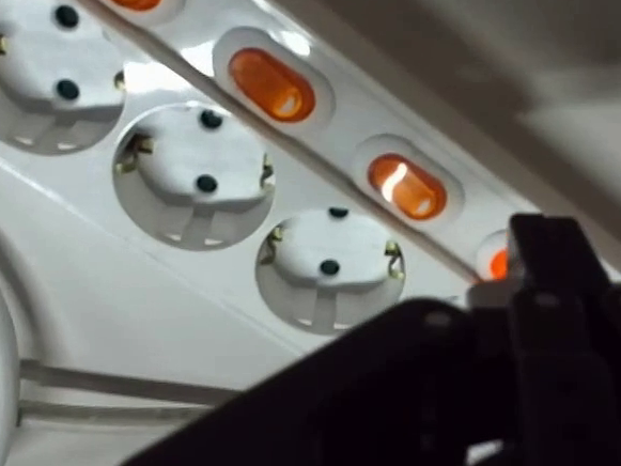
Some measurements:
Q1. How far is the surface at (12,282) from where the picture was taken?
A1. approx. 0.264 m

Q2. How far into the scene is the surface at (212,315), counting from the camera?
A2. approx. 0.264 m

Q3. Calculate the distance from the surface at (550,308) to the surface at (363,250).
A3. approx. 0.102 m

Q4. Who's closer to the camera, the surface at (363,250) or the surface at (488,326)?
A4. the surface at (488,326)

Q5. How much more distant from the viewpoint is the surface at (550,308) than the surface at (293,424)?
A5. approx. 0.024 m

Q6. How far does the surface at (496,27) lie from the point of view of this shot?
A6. approx. 0.208 m

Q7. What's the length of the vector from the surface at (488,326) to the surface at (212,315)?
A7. approx. 0.149 m

